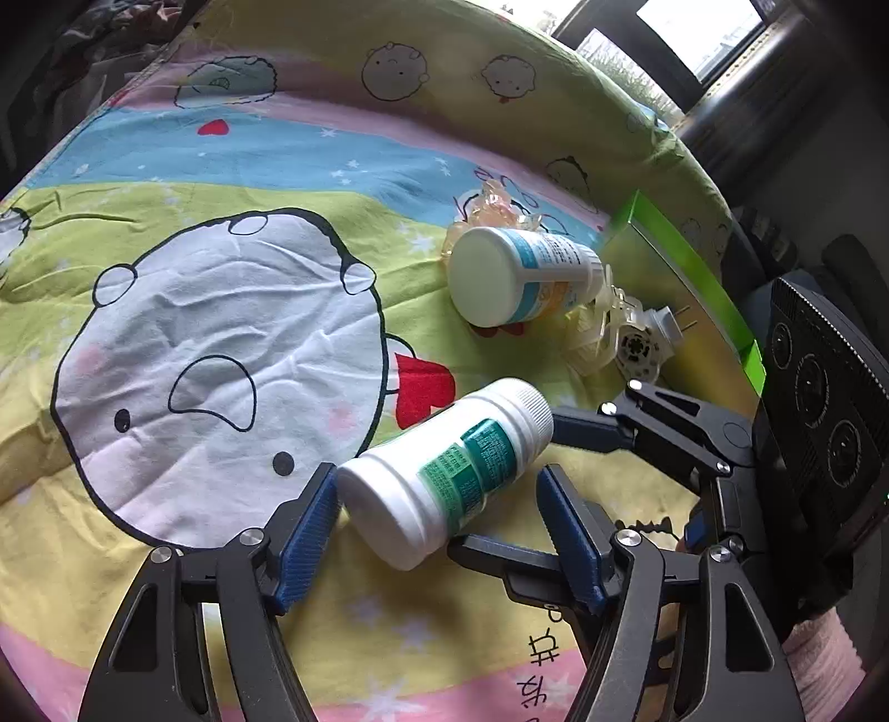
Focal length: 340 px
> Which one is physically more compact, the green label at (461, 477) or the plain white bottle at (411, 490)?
green label
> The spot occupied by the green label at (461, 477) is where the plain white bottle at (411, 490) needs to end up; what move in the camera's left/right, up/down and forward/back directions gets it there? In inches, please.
right: 0.6 / up: 0.0 / forward: 0.4
